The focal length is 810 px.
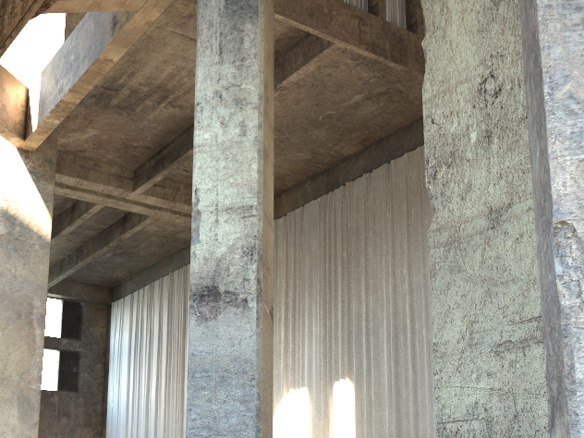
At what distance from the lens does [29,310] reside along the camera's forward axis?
28.7ft

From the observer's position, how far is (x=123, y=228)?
21.3 m

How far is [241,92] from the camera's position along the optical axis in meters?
3.85

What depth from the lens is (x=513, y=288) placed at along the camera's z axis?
311cm

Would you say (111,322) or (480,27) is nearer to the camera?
(480,27)

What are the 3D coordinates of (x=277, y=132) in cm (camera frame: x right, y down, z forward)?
(-31, -174, 1713)

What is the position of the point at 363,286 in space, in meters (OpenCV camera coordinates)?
(1.46, 1.39, 16.68)

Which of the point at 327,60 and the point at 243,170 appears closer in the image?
the point at 243,170

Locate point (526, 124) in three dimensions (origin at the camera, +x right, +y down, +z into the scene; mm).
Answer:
(889, -351, 3253)

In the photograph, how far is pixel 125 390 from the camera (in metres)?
24.9

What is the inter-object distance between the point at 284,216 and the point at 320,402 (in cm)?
478

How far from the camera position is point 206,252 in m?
3.60

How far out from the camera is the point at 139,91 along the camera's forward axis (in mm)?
15504

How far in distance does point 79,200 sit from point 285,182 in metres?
5.20

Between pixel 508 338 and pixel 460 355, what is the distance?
9.3 inches

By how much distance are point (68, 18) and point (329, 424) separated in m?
9.18

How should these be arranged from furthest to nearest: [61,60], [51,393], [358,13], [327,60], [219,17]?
[51,393]
[327,60]
[358,13]
[61,60]
[219,17]

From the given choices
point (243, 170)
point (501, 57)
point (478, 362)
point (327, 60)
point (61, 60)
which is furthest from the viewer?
point (327, 60)

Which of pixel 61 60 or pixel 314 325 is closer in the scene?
pixel 61 60

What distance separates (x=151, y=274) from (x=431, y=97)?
73.1ft

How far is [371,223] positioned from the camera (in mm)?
16891

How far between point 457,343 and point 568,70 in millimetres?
1364

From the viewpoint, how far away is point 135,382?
2433cm
